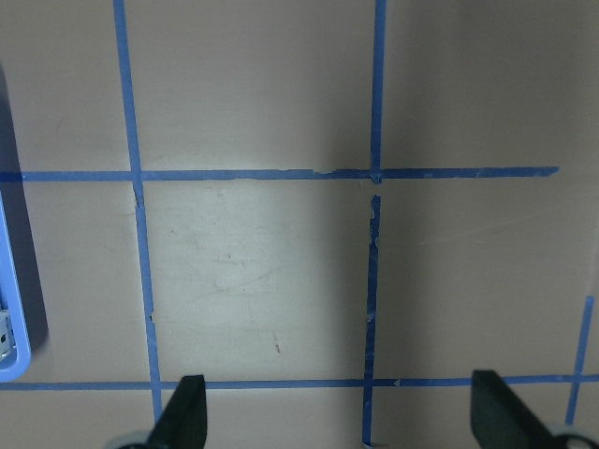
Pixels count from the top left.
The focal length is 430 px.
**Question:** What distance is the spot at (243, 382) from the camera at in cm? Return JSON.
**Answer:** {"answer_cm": 49.3}

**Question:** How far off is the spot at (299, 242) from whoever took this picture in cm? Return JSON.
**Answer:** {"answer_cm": 45.4}

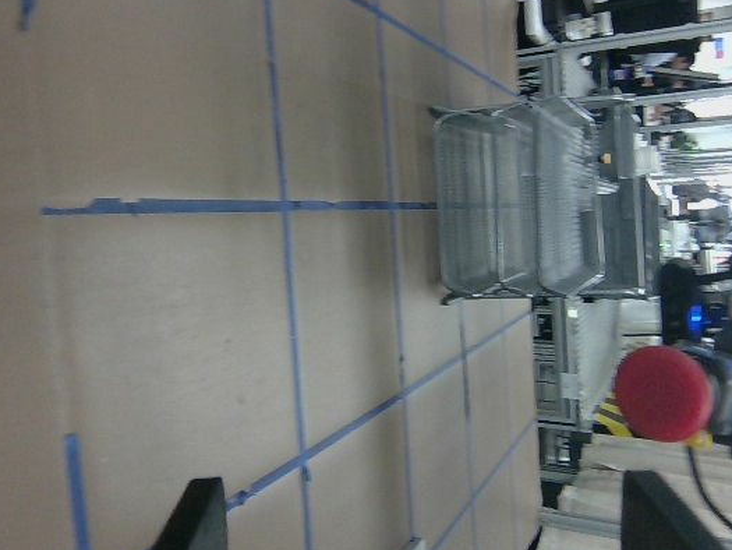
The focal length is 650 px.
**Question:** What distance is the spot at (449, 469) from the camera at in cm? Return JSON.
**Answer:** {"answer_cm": 98.9}

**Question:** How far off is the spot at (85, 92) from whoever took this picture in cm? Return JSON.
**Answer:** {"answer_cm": 40.5}

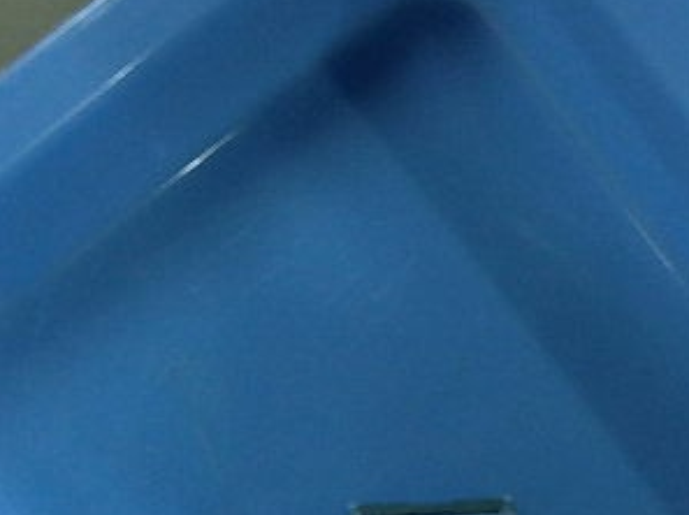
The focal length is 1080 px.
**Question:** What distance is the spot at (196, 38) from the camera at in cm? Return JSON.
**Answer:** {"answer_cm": 18.8}

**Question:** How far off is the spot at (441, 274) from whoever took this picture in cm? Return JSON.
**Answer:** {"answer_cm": 19.8}

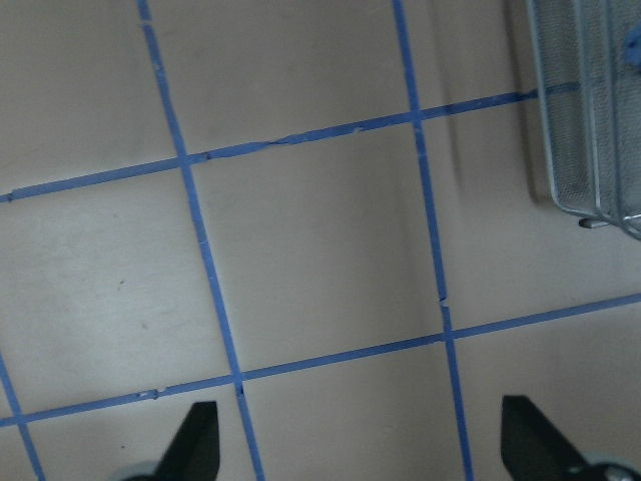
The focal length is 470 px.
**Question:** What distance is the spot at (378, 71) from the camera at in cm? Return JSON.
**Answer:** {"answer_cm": 46.1}

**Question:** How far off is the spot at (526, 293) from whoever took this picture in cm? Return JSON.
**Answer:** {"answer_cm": 51.2}

